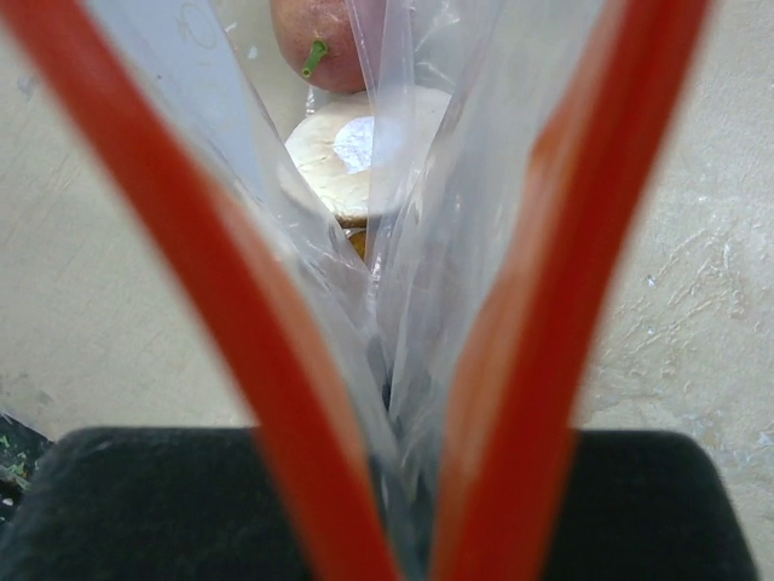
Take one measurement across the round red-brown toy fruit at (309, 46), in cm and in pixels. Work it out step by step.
Real span ~ 2.9 cm
Edge pixels: (281, 53), (352, 37)
Span in the image = sqrt((352 - 281)**2 + (53 - 37)**2) = 73 px
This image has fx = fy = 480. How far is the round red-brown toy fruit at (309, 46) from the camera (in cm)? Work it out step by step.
Depth = focal length * real span / span in the image = 480 * 2.9 / 73 = 19.1 cm
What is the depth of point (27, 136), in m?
0.280
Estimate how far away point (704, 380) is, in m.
0.182
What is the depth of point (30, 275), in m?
0.267
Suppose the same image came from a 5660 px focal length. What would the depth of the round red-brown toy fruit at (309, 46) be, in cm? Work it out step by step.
Depth = focal length * real span / span in the image = 5660 * 2.9 / 73 = 224.8 cm
